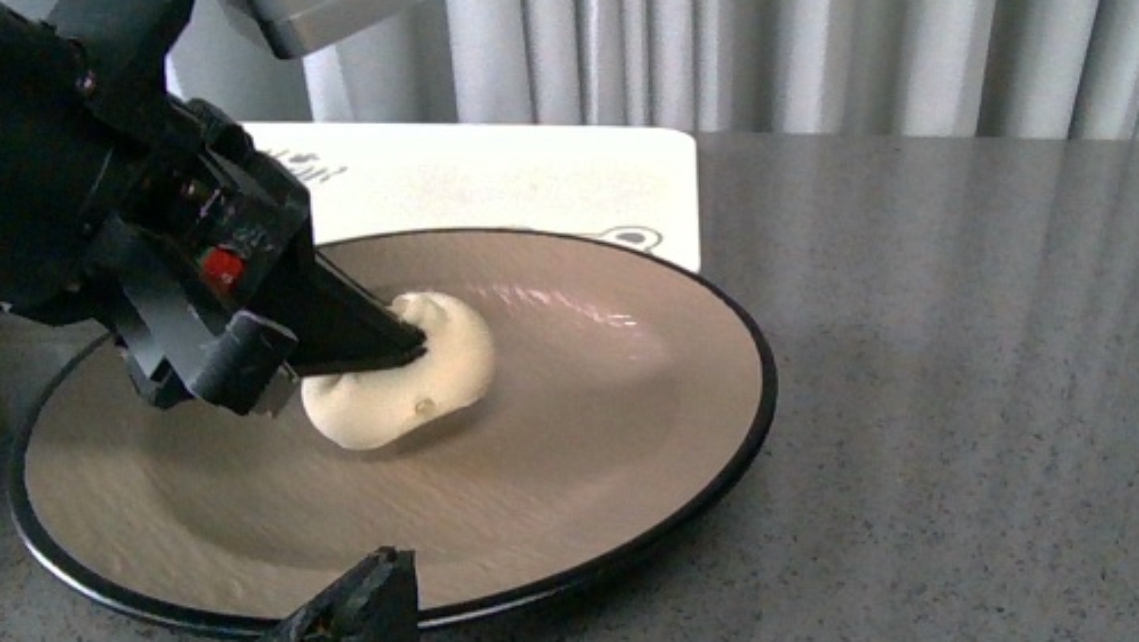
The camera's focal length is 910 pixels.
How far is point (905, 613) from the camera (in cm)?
26.8
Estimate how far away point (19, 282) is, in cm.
21.6
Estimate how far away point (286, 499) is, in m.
0.276
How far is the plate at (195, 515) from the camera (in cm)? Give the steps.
Physical span ≈ 20.9 cm
Edge pixels: (19, 444), (770, 416)
Span in pixels = √((770 − 19)² + (444 − 416)²) = 752 px
Depth = focal length × physical span / span in pixels = 910 × 20.9 / 752 = 25.3 cm
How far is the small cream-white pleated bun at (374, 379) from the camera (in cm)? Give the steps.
Physical span ≈ 6.2 cm
Edge pixels: (307, 414), (484, 325)
Span in pixels = √((484 − 307)² + (414 − 325)²) = 198 px
Depth = focal length × physical span / span in pixels = 910 × 6.2 / 198 = 28.5 cm
